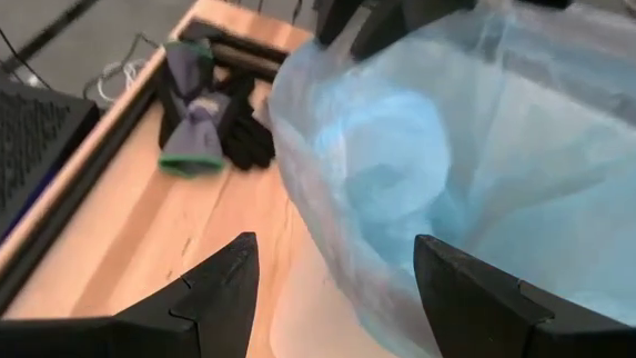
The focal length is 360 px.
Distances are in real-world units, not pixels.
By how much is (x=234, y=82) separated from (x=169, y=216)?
0.241 m

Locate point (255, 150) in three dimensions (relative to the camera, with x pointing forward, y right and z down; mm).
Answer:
(499, -86, -39)

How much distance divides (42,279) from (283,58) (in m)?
0.467

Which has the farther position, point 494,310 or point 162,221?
point 162,221

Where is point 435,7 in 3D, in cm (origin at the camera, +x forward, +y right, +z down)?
(20.7, 6.6, -9.7)

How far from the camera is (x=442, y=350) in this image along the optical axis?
0.090 m

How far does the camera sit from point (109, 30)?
65.69 inches

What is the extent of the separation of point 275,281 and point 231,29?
47.3cm

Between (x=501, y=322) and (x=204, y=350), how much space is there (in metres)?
0.055

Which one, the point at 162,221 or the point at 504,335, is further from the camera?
the point at 162,221

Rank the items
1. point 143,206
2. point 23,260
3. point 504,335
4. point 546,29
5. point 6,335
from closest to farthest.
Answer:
point 6,335 < point 504,335 < point 546,29 < point 23,260 < point 143,206

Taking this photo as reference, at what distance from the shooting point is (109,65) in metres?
1.542

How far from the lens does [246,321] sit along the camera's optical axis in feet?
0.288

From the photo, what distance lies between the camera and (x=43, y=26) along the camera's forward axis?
1.582 m

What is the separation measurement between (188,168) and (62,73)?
4.550 ft

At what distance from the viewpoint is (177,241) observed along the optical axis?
0.409m

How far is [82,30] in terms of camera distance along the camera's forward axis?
1.624 metres

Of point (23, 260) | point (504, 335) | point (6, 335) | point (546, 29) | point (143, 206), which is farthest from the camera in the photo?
point (143, 206)

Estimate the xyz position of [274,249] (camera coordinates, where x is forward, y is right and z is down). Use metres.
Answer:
(0.436, -0.053, 0.086)

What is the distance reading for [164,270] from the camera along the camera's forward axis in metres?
0.386

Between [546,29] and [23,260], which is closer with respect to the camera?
[546,29]

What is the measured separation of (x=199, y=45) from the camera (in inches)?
22.63

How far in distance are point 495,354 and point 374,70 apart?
0.180 metres
